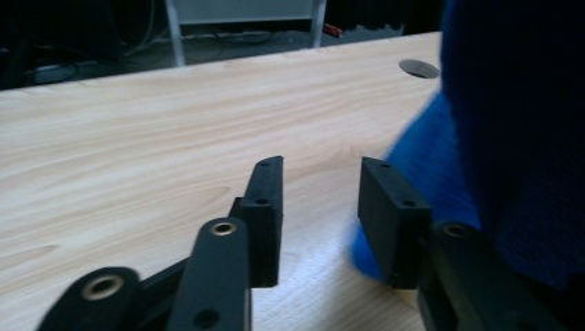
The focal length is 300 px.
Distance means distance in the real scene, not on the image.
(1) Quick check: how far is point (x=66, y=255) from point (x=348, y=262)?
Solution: 15.3 cm
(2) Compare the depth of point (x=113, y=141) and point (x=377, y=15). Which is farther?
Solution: point (x=377, y=15)
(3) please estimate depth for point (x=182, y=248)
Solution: 16.8 cm
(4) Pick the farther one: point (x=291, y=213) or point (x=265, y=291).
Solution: point (x=291, y=213)
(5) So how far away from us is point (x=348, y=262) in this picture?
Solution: 17.1 cm
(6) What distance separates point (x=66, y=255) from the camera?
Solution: 15.8 cm
